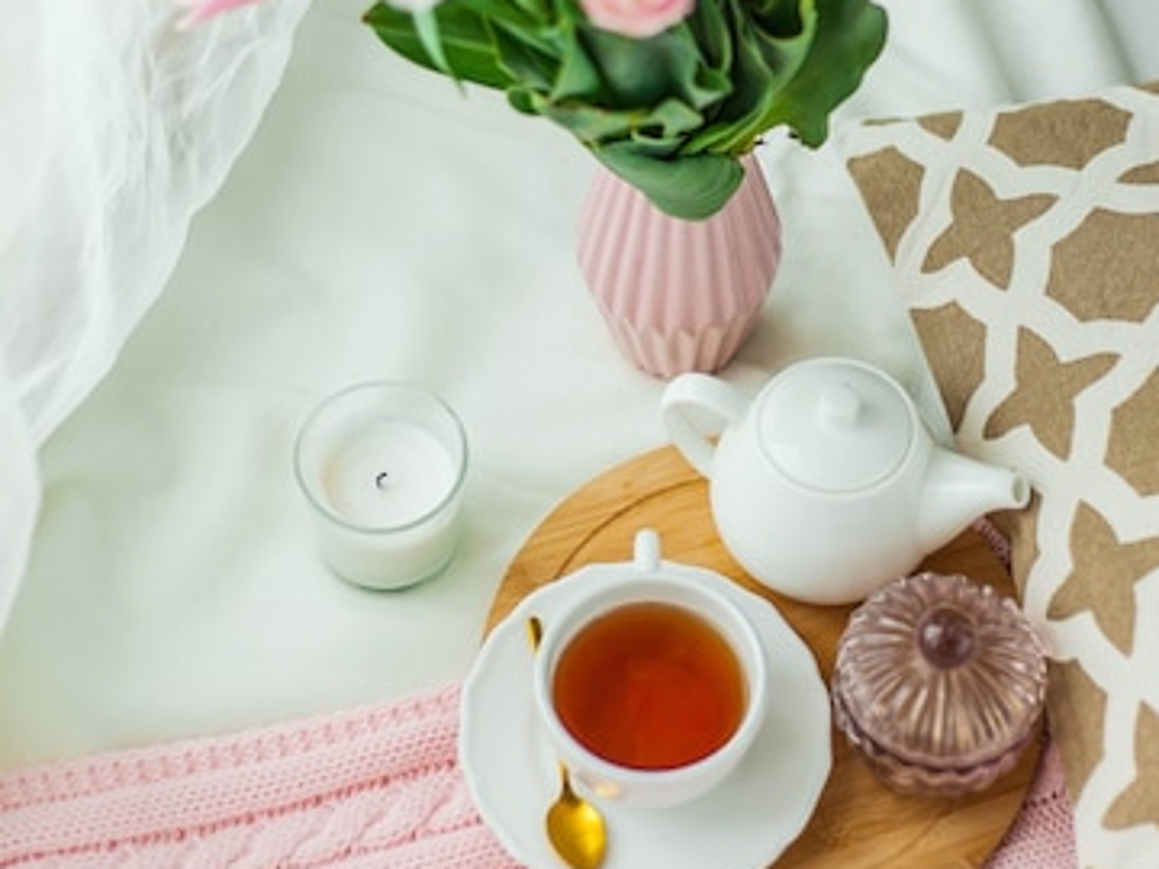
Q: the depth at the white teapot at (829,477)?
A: 5 ft
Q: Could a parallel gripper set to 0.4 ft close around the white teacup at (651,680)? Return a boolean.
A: true
